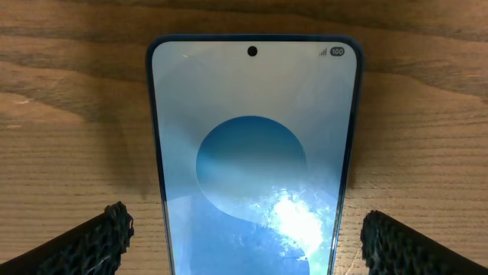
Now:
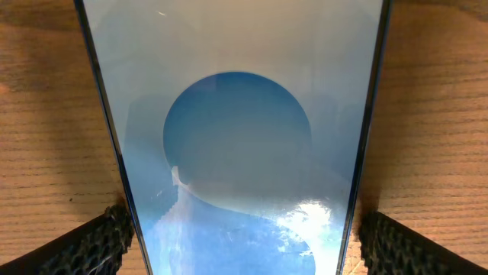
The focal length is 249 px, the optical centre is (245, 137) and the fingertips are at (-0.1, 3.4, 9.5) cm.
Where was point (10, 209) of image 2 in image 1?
[66, 213]
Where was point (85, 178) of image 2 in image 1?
[129, 191]
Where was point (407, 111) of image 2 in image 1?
[379, 148]
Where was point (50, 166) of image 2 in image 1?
[103, 178]
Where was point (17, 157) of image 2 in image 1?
[79, 171]
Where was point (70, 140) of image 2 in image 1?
[122, 159]
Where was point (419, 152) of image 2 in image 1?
[392, 179]
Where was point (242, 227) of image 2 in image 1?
[251, 234]
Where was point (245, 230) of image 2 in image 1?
[253, 236]
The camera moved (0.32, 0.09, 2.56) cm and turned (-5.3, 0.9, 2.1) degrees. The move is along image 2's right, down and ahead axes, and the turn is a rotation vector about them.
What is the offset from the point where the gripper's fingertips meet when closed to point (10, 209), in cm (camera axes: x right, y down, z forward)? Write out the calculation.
In image 1: (66, 213)
Lens distortion: small
With the camera's turn undone = (66, 213) rotated by (5.3, -0.9, -2.1) degrees = (67, 196)
Parallax in x = 67 - 10 = 57 px
Pixels from centre = 67 - 245 = -178 px
Depth = (focal length · move right - pixels from centre · move ahead) / parallax = (249 · 0.32 - (-178) · 2.56) / 57 = (79.68 - (-455.68)) / 57 = 535.36 / 57 = 9.4 cm
Right of the camera ≈ -9.0 cm
Down from the camera ≈ 2.8 cm
Offset = (right, down, depth) - fingertips = (-9.0, 2.8, 9.4) - (-0.1, 3.4, 9.5) = (-8.9, -0.6, -0.1) cm
Between the fingers? no
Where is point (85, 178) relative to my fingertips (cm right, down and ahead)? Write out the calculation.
In image 1: (129, 191)
Lens distortion: small
With the camera's turn undone = (129, 191) rotated by (5.3, -0.9, -2.1) degrees = (128, 172)
Parallax in x = 128 - 85 = 43 px
Pixels from centre = 128 - 245 = -117 px
Depth = (focal length · move right - pixels from centre · move ahead) / parallax = (249 · 0.32 - (-117) · 2.56) / 43 = (79.68 - (-299.52)) / 43 = 379.2 / 43 = 8.8 cm
Right of the camera = (x - centre x) · depth / focal length = (85 - 245) · 8.8 / 249 = -5.7 cm
Down from the camera = (y - centre y) · depth / focal length = (178 - 137) · 8.8 / 249 = 1.4 cm
Offset = (right, down, depth) - fingertips = (-5.7, 1.4, 8.8) - (-0.1, 3.4, 9.5) = (-5.6, -2.0, -0.7) cm
Between the fingers? no
